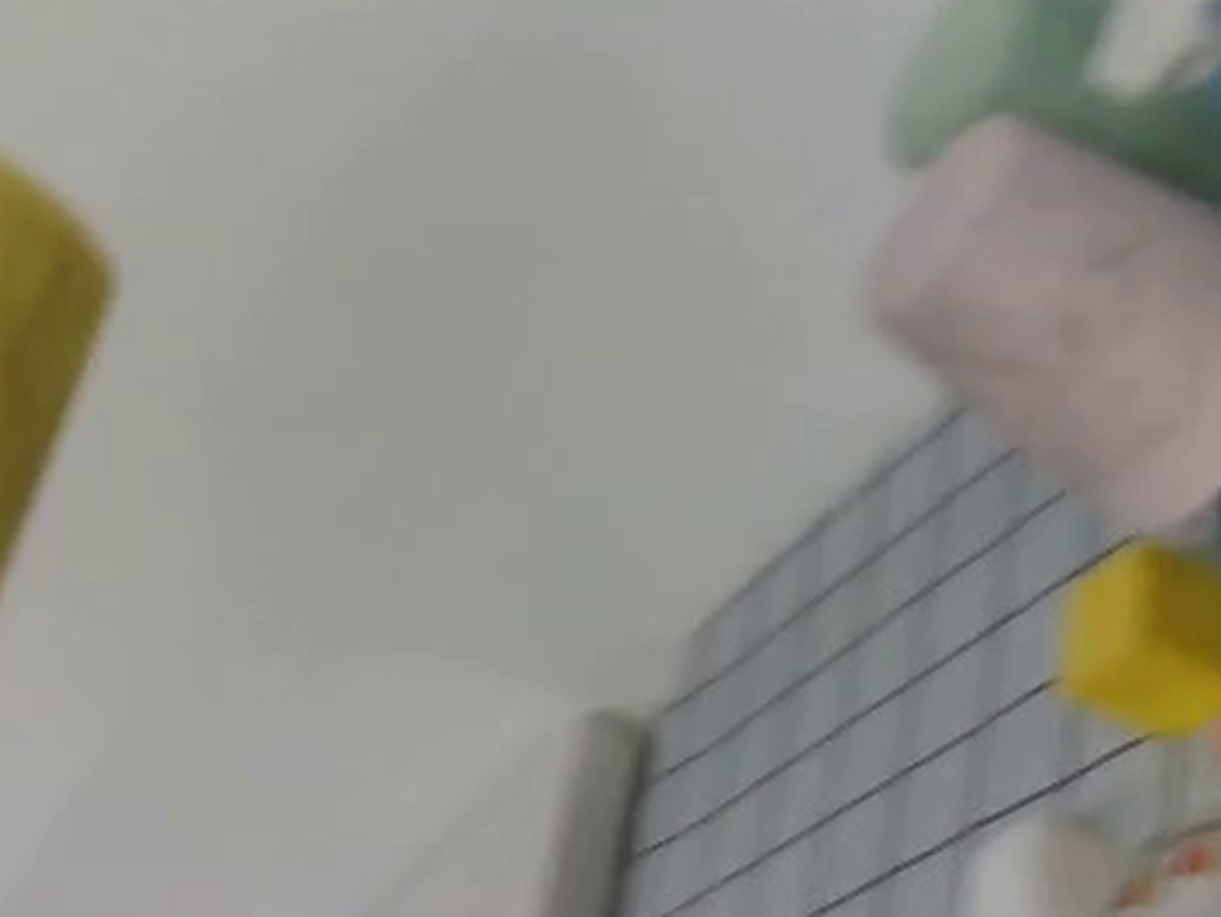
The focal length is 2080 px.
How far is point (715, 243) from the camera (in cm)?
74.4
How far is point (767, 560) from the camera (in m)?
0.877
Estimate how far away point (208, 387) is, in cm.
85.9
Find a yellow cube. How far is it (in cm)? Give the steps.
Location: (1153, 615)
Edges: (1131, 725), (1174, 554)
Size in pixels = √((1174 - 1131)² + (725 - 554)²) = 176 px
Real size ≈ 4.4 cm
Distance from the camera = focal length · real size / size in pixels = 2080 · 4.4 / 176 = 52.0 cm
